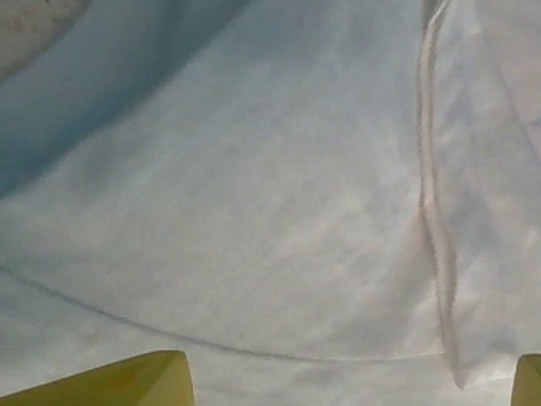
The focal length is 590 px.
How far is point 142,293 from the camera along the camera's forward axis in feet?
0.54

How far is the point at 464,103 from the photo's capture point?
198 mm

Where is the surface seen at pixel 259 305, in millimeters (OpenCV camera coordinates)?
(-3, 30, 177)

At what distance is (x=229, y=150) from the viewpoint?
17.1cm

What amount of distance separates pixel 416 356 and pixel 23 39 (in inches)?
5.97

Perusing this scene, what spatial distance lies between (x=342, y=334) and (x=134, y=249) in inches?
2.75

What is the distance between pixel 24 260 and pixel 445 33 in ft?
0.48

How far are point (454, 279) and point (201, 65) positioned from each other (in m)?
0.11

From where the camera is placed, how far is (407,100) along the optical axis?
0.623 ft

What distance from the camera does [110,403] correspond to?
0.255 ft

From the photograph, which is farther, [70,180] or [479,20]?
[479,20]

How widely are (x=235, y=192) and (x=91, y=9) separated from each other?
2.44 inches

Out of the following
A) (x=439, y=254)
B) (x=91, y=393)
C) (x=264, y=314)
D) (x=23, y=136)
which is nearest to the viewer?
(x=91, y=393)

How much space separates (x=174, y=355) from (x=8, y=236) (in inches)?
3.17

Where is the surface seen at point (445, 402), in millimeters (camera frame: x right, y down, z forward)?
(61, 69, 203)

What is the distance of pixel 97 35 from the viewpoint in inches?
6.17

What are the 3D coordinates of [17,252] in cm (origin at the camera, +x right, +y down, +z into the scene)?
(-6.2, 1.2, 15.4)

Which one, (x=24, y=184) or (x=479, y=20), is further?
(x=479, y=20)

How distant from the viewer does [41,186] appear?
15.5 centimetres

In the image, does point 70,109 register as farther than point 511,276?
No

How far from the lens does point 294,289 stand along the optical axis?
0.18 m

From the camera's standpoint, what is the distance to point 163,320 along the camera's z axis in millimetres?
168

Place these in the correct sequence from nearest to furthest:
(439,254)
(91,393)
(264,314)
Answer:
(91,393) → (264,314) → (439,254)
